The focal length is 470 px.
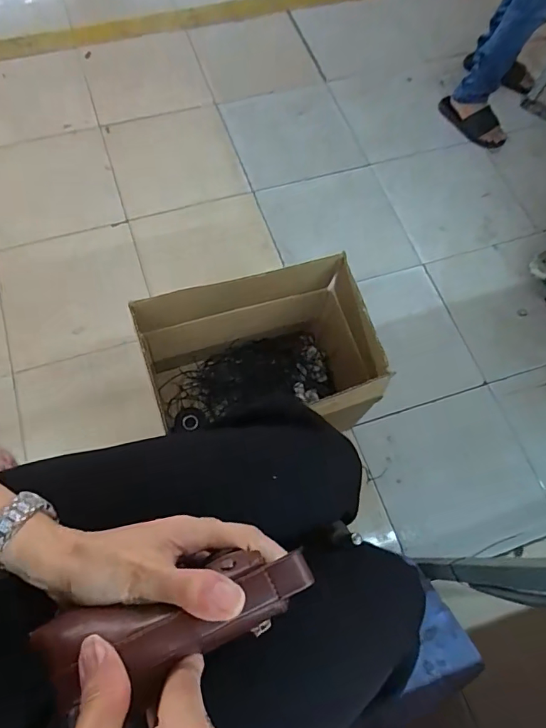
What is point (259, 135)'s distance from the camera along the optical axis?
1.565 meters

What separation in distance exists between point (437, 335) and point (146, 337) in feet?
2.675

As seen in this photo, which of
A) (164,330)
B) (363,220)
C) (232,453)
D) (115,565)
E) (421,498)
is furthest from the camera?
(363,220)

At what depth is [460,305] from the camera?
1.430 metres

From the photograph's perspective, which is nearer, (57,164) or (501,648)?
(501,648)

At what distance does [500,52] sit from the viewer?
4.903 feet

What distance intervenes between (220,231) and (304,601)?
126.2 cm

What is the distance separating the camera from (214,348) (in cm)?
121.7

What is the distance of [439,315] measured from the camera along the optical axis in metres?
1.407

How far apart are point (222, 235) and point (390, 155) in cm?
60.8

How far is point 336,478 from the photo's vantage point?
1.381 ft

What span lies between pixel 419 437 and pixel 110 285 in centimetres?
97.9

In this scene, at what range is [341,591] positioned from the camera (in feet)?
1.211

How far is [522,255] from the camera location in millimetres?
1473

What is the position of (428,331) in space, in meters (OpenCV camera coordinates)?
(0.436, -0.090, 1.378)

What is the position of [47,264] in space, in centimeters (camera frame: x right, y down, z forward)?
(-68.2, -29.8, 140.6)

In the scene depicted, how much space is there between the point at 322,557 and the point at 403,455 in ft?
3.028

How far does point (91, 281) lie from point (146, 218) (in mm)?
264

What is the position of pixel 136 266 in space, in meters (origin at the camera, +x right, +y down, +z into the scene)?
(-0.415, -0.294, 1.423)

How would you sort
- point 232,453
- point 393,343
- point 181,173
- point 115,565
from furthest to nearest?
point 181,173 → point 393,343 → point 232,453 → point 115,565

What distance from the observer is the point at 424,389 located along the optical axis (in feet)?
4.265

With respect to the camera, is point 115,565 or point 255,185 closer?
point 115,565

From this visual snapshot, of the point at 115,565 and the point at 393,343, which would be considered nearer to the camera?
the point at 115,565
